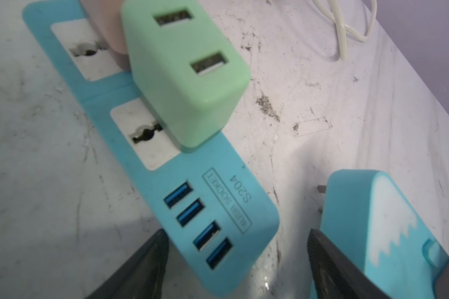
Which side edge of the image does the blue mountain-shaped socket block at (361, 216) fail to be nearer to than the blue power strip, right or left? left
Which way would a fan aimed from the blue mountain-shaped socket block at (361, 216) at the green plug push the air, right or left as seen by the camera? left
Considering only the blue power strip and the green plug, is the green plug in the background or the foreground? the foreground
